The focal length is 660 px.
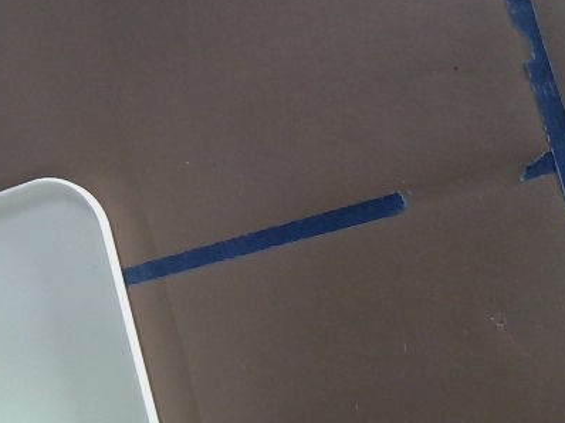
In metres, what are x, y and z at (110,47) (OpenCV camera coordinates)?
(-0.092, -0.087, 0.345)

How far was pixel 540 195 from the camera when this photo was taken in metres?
0.296

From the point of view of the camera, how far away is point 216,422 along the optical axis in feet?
1.095

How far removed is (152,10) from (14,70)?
0.288ft

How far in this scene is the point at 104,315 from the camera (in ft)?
1.134

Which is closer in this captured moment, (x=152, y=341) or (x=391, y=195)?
(x=391, y=195)

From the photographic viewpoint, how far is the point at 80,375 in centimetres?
35.0

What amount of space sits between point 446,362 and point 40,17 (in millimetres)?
277

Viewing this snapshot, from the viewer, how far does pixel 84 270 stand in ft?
1.141

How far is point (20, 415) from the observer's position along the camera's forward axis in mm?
359

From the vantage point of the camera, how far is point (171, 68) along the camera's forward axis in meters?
0.336

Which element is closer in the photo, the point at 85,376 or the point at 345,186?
the point at 345,186

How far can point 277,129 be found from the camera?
0.324m

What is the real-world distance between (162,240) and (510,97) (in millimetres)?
182

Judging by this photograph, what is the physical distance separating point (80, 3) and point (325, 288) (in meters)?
0.201

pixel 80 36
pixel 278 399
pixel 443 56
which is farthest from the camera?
pixel 80 36

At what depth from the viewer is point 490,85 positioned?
11.79 inches

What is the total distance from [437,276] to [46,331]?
0.684ft

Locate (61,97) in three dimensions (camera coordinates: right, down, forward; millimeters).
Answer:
(-120, -62, 352)

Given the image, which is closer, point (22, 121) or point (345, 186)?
point (345, 186)

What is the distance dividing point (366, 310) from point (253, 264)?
60 mm

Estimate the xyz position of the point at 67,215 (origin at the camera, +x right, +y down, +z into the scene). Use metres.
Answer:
(-0.116, 0.002, 0.350)

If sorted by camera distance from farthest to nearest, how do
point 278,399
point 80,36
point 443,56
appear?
point 80,36
point 278,399
point 443,56
